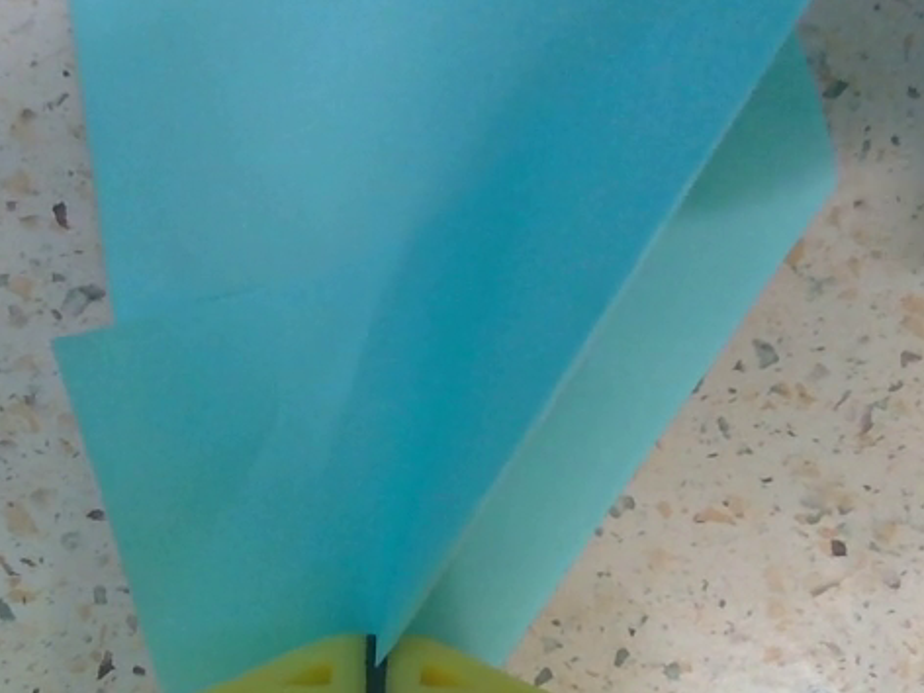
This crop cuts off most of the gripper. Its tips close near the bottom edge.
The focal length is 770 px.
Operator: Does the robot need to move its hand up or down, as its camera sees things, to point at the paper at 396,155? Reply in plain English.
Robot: Go up.
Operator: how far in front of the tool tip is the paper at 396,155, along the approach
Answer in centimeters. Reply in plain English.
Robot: 4cm forward.
